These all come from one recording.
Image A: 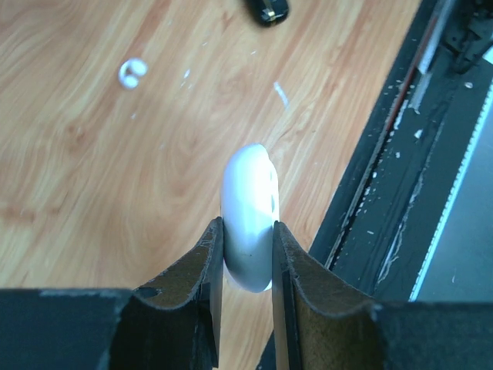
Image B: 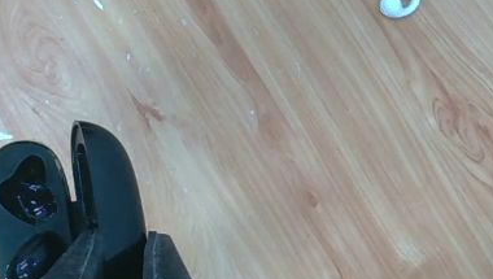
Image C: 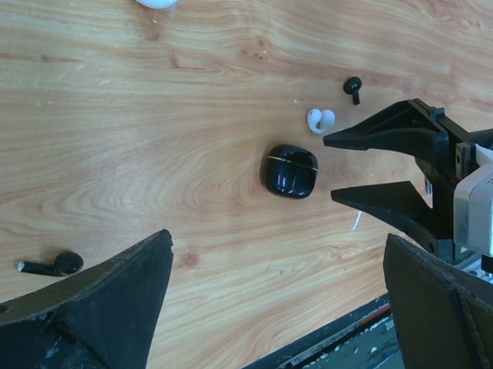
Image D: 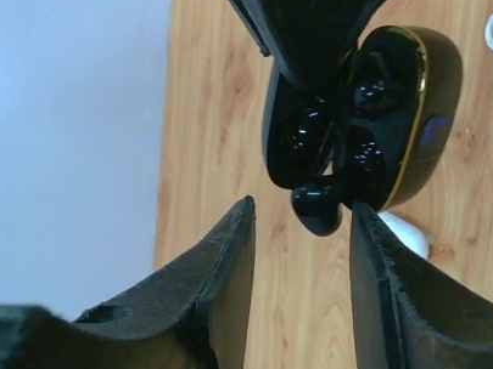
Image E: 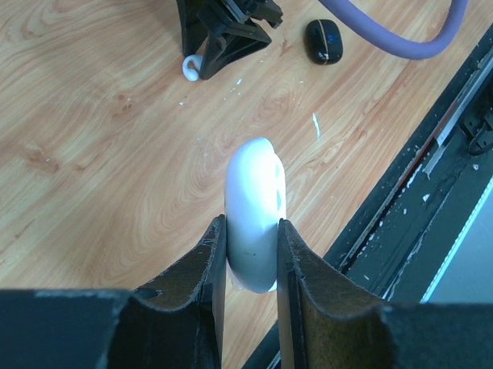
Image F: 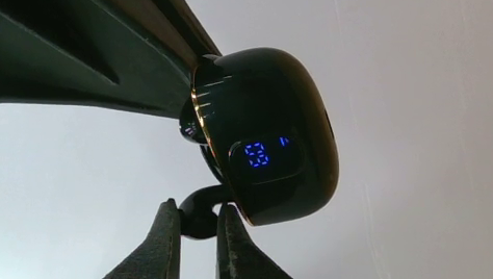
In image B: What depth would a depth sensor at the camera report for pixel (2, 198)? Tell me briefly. 0.144 meters.
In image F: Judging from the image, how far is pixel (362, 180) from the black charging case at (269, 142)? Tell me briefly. Roughly 0.527 meters.
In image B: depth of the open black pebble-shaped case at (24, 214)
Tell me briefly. 0.144 meters, roughly.
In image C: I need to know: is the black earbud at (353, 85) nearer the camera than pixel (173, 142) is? no
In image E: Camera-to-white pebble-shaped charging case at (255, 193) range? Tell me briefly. 0.137 meters or so.
